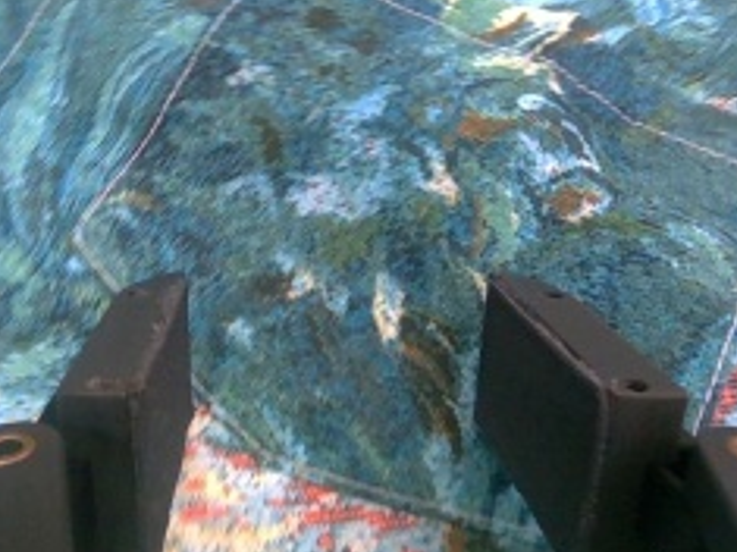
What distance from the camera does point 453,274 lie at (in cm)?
12.2

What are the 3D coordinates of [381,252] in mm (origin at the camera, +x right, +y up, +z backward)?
(2, 4, -123)

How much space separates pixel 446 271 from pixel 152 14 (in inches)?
3.27

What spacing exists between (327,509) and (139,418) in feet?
0.142

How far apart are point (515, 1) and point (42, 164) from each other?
0.105m

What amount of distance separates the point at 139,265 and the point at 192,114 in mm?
34

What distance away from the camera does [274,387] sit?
11.0 centimetres

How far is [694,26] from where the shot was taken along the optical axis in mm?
155

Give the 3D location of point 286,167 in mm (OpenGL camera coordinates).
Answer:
(-16, 20, -128)

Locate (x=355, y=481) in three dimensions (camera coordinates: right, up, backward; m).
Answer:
(-0.002, -0.032, -0.105)

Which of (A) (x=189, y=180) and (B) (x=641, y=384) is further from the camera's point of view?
(A) (x=189, y=180)

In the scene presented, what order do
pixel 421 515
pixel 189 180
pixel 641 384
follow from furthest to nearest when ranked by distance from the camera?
1. pixel 189 180
2. pixel 421 515
3. pixel 641 384

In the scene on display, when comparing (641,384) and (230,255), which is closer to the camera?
(641,384)

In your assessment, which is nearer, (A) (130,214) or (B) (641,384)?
(B) (641,384)

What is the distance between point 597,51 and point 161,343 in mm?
114

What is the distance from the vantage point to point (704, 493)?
2.62 inches

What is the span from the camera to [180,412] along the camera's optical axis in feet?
0.312

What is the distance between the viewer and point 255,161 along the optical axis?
128mm

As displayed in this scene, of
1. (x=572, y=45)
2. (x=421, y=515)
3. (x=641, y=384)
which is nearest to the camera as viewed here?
(x=641, y=384)

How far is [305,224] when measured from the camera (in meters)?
0.123

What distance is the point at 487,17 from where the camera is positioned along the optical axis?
0.492 feet

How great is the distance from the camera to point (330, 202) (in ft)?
0.413

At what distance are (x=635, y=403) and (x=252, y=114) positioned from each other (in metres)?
0.090
